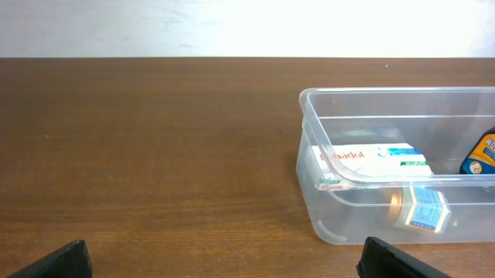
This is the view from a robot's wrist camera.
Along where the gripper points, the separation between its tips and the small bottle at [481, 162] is 187 mm.
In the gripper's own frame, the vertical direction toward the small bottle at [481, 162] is down.
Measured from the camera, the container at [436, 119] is 311 mm away.
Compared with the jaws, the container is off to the right.
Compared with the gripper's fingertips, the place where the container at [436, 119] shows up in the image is higher.
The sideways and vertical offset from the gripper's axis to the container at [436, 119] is 234 mm right and 29 mm down.
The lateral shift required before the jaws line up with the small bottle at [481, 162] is 266 mm right.
